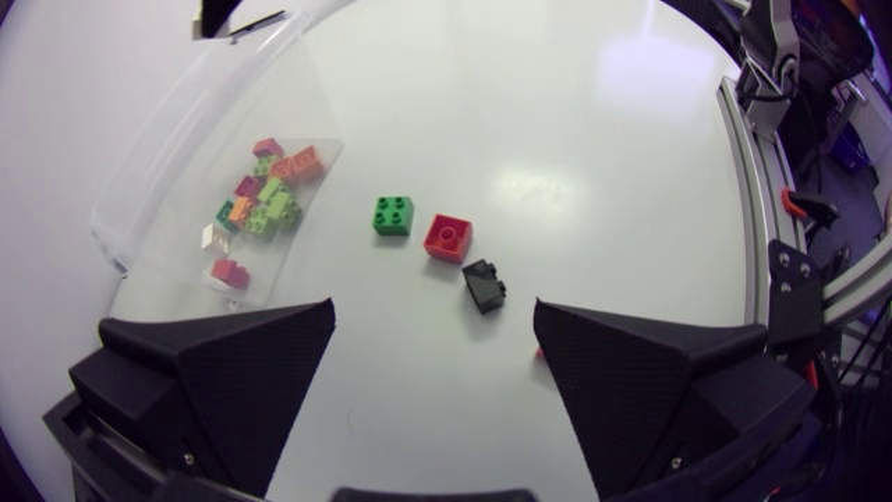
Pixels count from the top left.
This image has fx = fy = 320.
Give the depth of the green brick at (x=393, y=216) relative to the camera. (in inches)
approx. 11.2 in
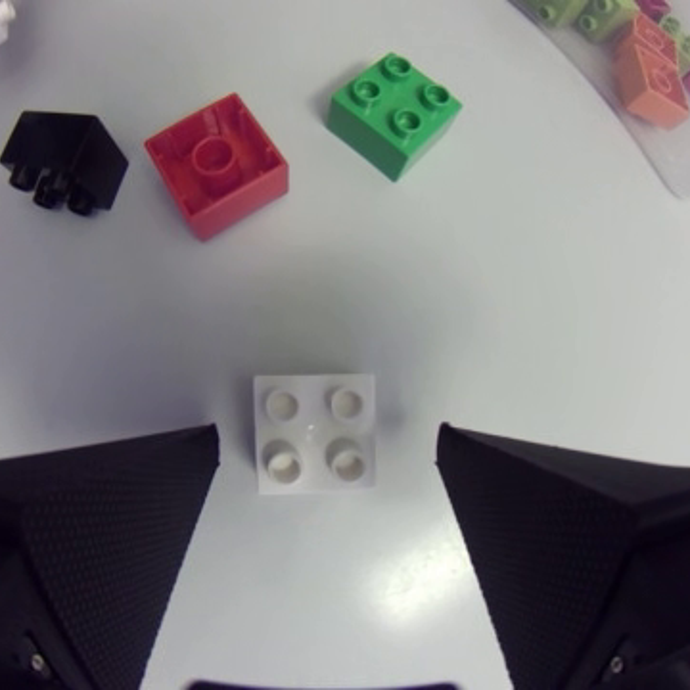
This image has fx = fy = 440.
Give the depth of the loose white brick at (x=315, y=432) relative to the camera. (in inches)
approx. 4.3 in
